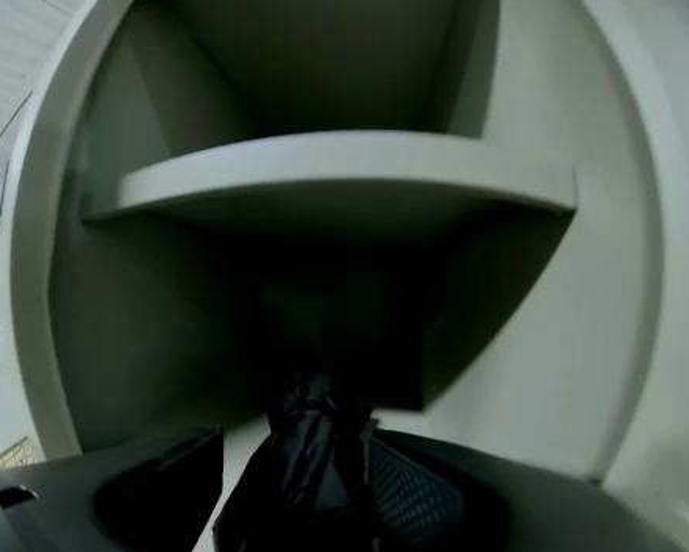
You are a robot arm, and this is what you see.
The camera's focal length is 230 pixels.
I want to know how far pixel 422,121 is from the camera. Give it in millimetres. The depth is 368 millimetres.
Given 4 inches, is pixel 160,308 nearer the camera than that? No.
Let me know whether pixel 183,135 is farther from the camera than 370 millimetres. No.
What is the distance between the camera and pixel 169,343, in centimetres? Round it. That's 18 centimetres.
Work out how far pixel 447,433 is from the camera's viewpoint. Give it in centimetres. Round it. Estimated at 19 centimetres.
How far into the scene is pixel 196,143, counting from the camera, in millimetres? It's 221 millimetres away.
